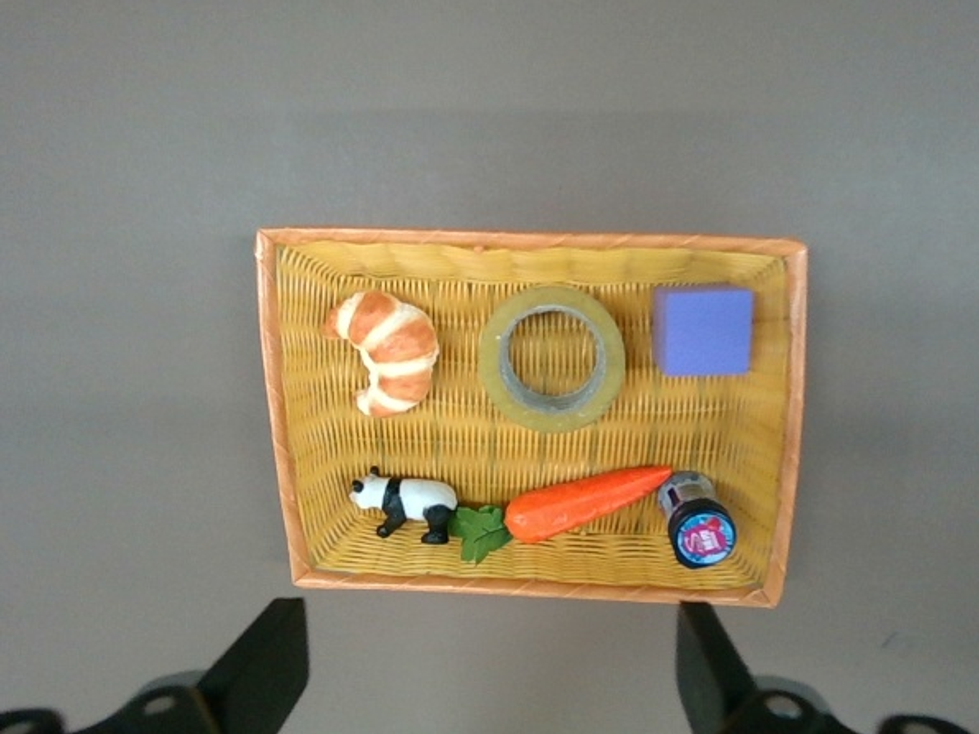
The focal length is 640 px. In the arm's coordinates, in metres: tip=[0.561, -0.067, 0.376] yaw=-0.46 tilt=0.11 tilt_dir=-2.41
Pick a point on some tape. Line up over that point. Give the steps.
Tape: pixel (550, 356)
Where the gripper would land: (537, 387)
Offset right in the image ≈ 0.011 m
Offset up in the image ≈ 0.025 m
Image right, in the arm's axes = (cos(yaw), sin(yaw)) = (cos(-0.46), sin(-0.46)) = (0.896, -0.444)
Image up, in the arm's axes = (-sin(yaw), cos(yaw)) = (0.444, 0.896)
Move = offset right × image right + offset up × image up = 0.011 × (0.896, -0.444) + 0.025 × (0.444, 0.896) = (0.021, 0.018) m
Goal = tip + move = (0.561, -0.067) + (0.021, 0.018) = (0.582, -0.049) m
Distance to move = √(0.021² + 0.018²) = 0.028 m
Already lined up (within 0.02 m)? 0.028 ≥ 0.02, so no
